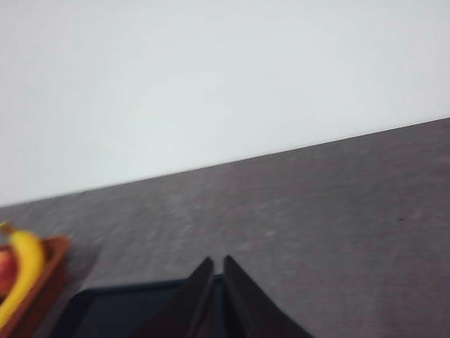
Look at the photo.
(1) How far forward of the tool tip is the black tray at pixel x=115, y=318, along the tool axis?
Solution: approximately 28.0 cm
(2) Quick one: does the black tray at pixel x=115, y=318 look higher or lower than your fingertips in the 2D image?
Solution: lower
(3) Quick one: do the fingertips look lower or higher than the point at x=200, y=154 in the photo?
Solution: lower
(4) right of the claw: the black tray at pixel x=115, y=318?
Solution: no
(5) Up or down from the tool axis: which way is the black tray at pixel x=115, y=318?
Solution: down
